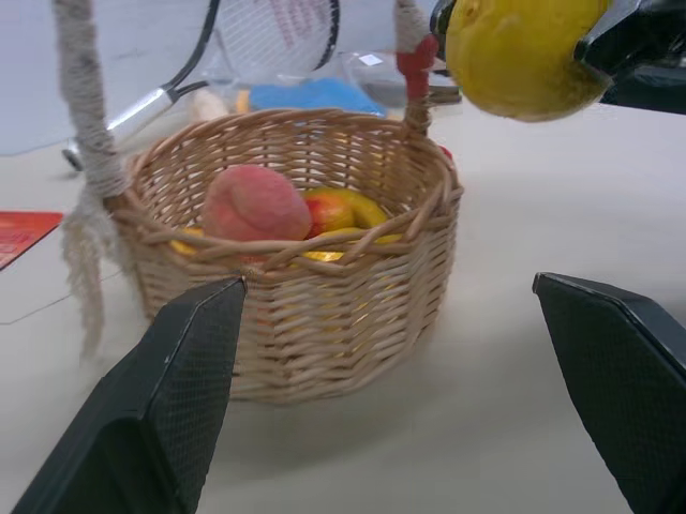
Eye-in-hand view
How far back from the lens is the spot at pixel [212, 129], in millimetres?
The depth is 287 mm.

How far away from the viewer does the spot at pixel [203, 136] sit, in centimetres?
Looks like 28.4 cm.

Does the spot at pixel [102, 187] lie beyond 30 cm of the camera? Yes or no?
No.

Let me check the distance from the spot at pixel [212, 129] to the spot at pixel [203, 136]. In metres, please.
Best guess: 0.009 m.

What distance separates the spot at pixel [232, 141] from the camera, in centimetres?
30.3 cm from the camera.

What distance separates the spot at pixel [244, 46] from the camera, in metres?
The camera is 0.701 m from the spot at pixel [244, 46].

